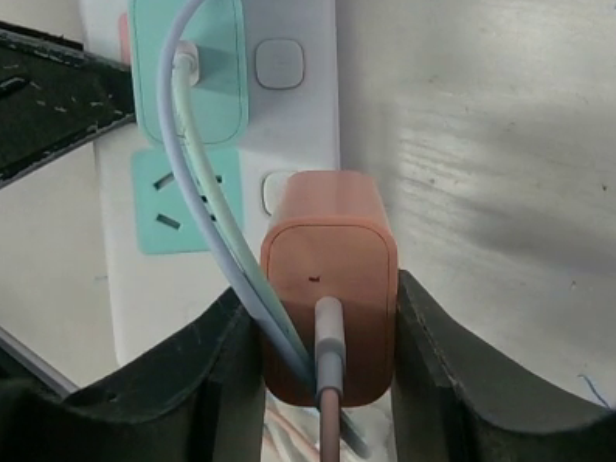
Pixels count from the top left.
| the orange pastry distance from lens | not visible |
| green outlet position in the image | (171, 203) |
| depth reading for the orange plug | 4.6 inches |
